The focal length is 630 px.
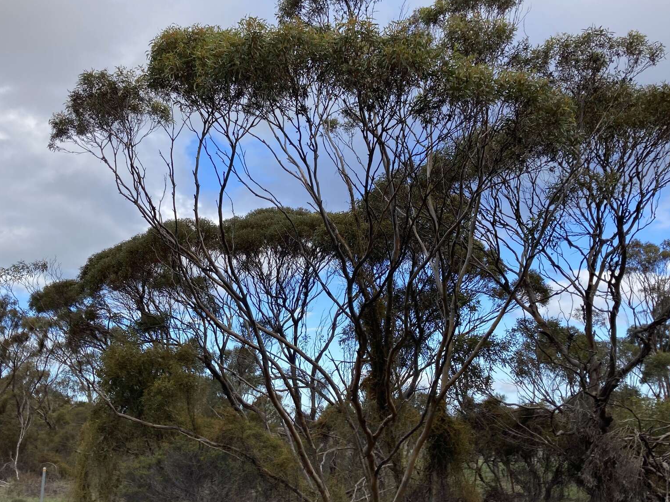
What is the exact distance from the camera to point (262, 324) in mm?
16770

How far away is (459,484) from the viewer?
43.4 feet

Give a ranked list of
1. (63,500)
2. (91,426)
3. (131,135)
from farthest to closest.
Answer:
(63,500)
(91,426)
(131,135)

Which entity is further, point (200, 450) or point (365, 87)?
point (200, 450)

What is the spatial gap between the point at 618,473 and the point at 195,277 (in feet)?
36.7

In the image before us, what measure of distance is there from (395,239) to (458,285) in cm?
113

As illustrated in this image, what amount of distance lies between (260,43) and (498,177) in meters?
6.07

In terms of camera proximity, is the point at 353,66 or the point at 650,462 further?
the point at 650,462

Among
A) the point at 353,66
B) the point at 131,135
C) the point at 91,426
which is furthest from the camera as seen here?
the point at 91,426

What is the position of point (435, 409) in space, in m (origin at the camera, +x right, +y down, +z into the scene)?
(1.44, 2.29, 9.20)

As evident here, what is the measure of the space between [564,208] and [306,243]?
665 cm

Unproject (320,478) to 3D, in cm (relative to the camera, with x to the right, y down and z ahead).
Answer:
(-25, 374, 1040)

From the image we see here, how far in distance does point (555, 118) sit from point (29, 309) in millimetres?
22134

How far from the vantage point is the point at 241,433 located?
42.1ft

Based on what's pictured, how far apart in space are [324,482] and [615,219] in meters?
8.10

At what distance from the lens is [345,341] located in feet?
59.5

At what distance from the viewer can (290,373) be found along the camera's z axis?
1314 cm

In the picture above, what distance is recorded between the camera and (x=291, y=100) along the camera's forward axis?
9.49 m

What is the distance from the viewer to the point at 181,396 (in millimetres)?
14142

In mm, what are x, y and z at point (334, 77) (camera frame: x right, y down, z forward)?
(-17, -2526, 9150)

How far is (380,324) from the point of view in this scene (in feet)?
42.0

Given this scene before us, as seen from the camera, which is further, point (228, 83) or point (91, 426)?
point (91, 426)

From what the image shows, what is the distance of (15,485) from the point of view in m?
22.9
